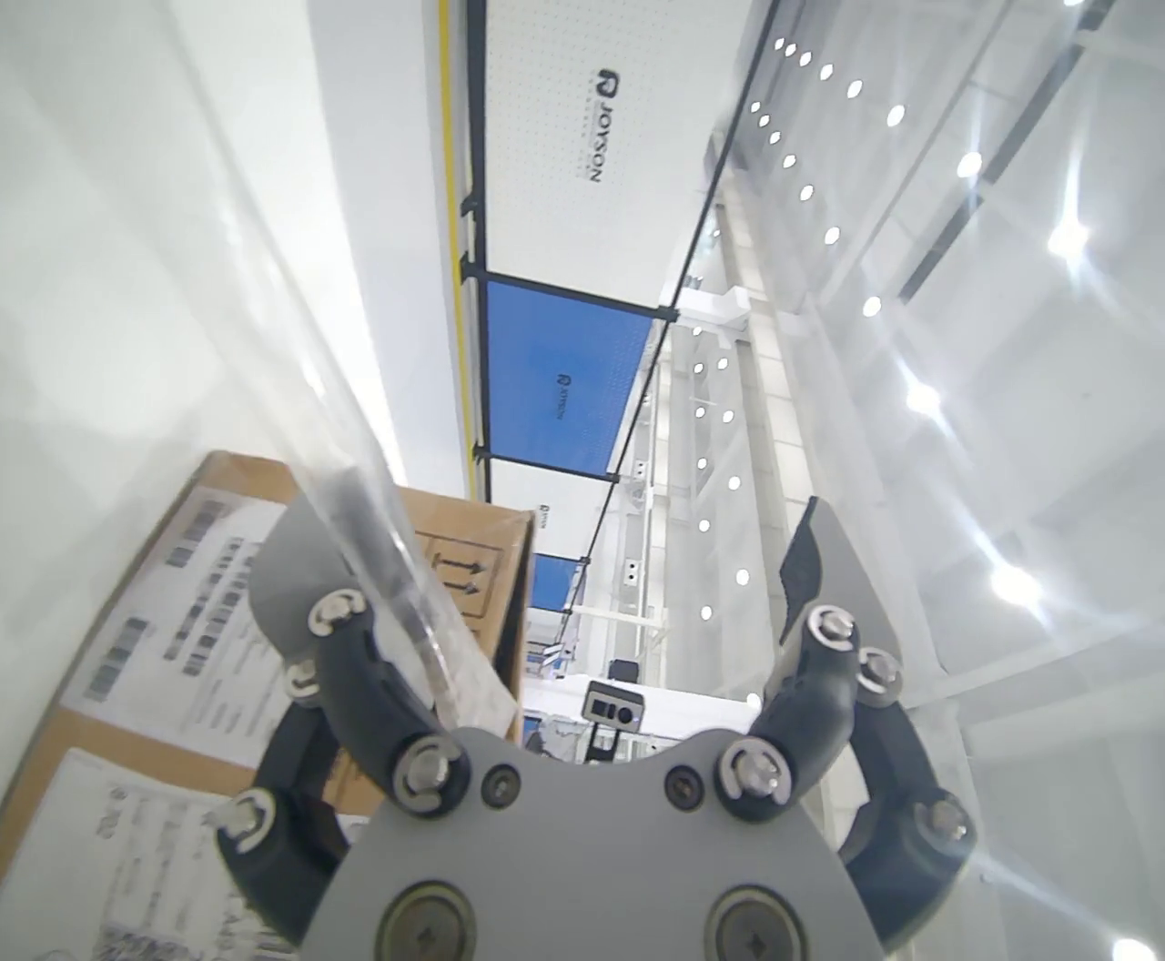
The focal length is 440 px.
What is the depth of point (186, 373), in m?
0.183
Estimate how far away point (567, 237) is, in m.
2.119
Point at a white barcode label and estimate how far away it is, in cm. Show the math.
Location: (212, 509)
Endpoints: (172, 565), (218, 501)
Apparent span = √((218 − 172)² + (565 − 501)²) = 79 px
Real span ≈ 3.3 cm
Distance = focal length × real span ÷ apparent span = 440 × 3.3 ÷ 79 = 18.4 cm
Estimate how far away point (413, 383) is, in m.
2.044
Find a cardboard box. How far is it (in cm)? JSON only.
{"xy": [127, 715], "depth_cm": 14.8}
